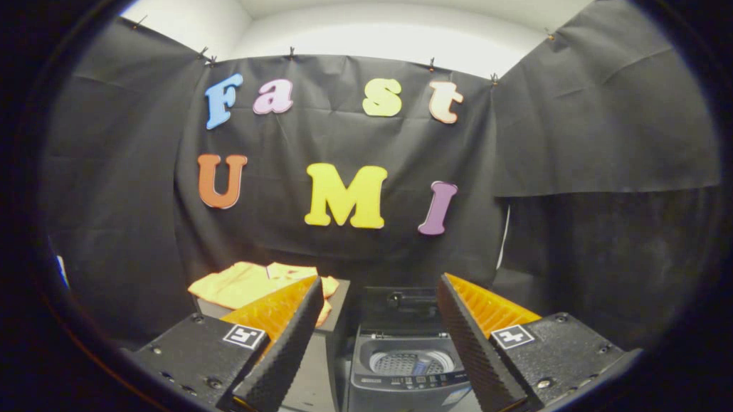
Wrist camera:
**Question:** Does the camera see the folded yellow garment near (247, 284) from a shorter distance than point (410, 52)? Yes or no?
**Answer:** Yes

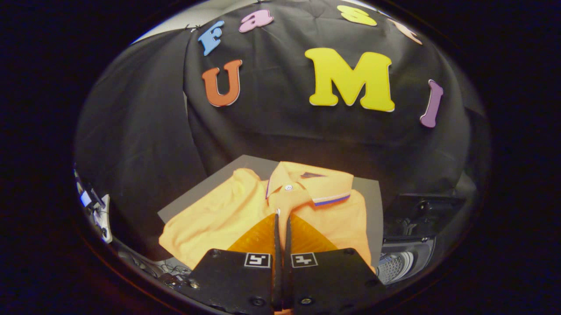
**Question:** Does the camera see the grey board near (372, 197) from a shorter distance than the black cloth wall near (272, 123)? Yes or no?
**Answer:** Yes

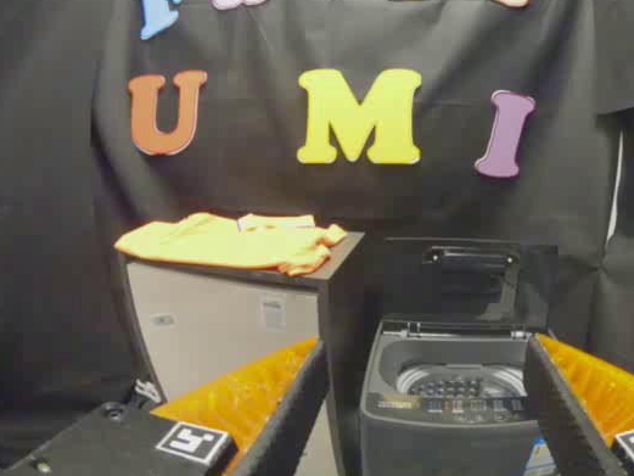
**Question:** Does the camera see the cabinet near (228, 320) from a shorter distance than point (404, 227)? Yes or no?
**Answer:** Yes

